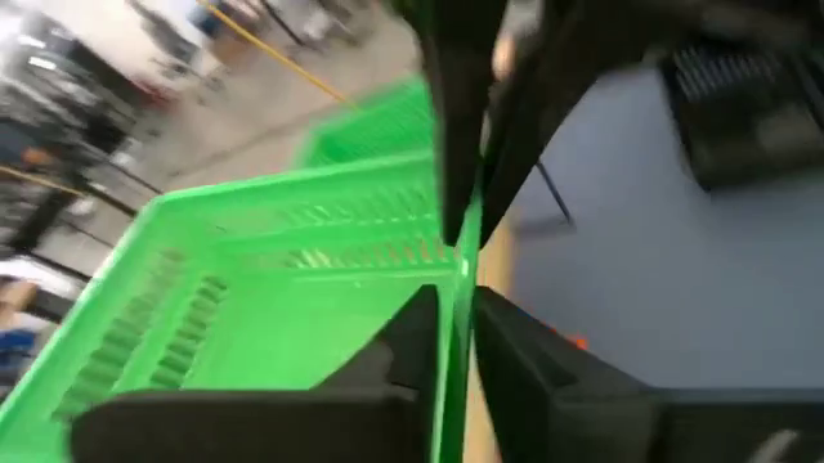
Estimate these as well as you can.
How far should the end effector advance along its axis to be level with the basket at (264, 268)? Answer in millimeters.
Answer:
114 mm.
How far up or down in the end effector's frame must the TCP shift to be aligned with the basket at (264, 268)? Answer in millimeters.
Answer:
Down: 41 mm.
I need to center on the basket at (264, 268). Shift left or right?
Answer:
Left.
